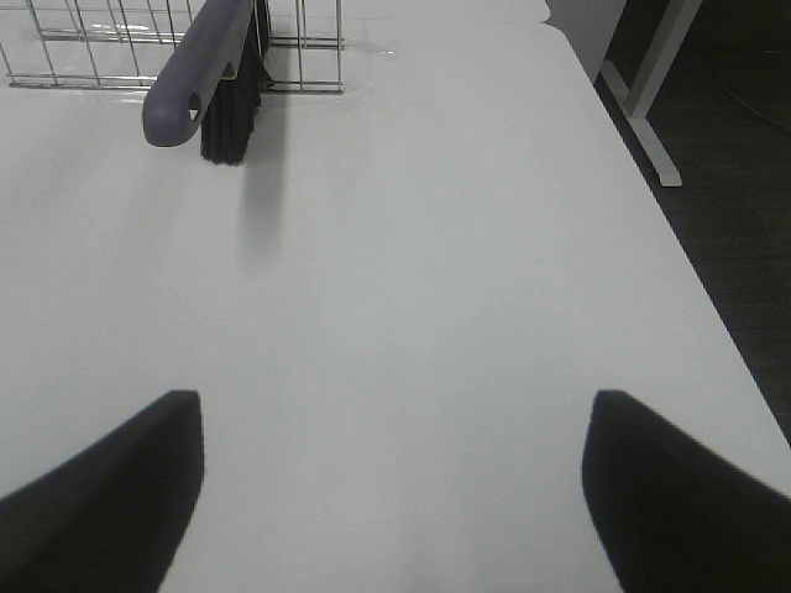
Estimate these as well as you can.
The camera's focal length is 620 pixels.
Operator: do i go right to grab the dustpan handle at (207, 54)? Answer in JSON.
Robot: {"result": false}
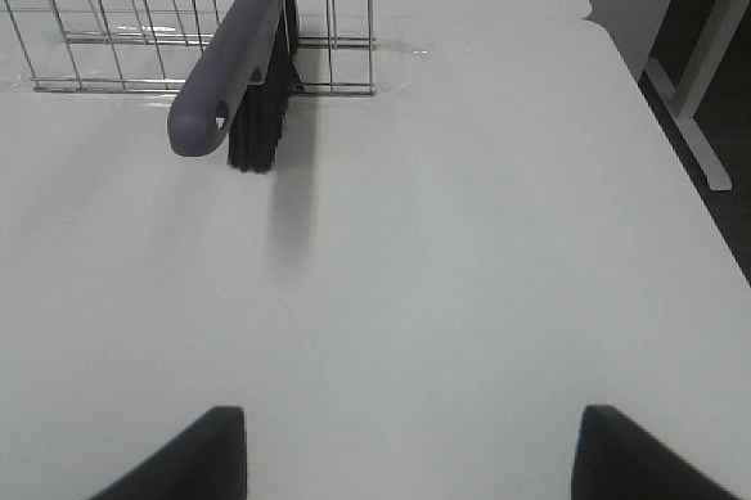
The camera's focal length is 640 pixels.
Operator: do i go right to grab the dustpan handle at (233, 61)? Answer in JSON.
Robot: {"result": false}
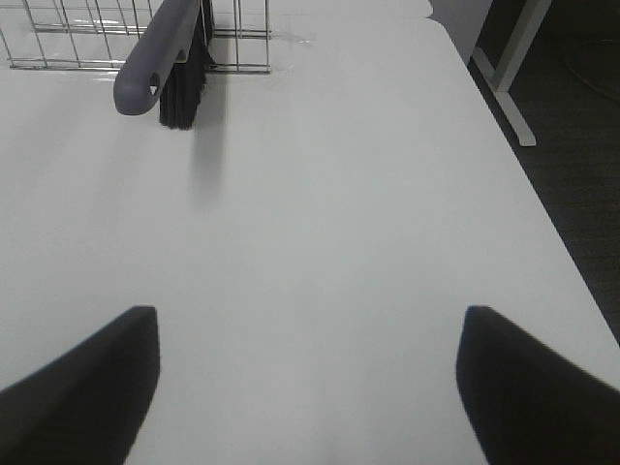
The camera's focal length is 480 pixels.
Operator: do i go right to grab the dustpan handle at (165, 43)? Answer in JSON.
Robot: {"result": false}
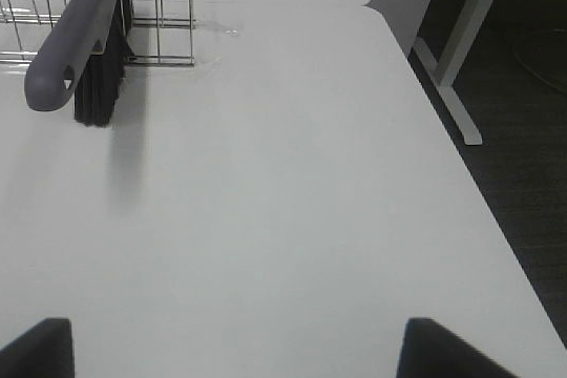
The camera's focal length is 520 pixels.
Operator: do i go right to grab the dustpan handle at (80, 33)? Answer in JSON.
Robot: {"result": false}
